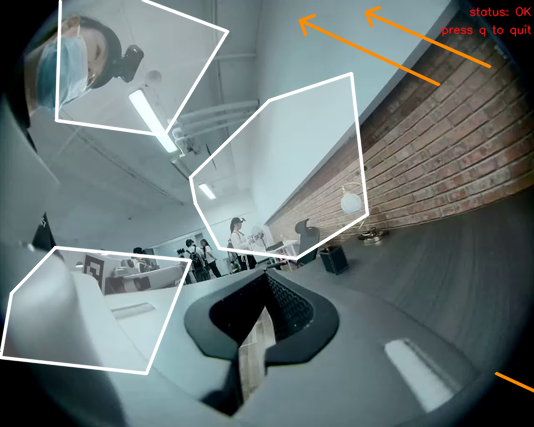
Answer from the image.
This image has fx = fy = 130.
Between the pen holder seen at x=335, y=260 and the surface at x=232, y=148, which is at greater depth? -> The surface at x=232, y=148
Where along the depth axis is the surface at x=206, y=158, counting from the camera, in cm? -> 257.5 cm
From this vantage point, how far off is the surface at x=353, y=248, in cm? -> 69.2 cm
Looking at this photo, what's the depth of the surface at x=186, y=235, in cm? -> 434.2 cm
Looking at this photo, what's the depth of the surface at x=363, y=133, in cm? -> 60.6 cm
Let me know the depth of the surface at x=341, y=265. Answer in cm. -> 51.9 cm
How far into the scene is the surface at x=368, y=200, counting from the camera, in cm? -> 75.5 cm
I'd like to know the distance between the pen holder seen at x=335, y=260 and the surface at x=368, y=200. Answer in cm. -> 55.1 cm
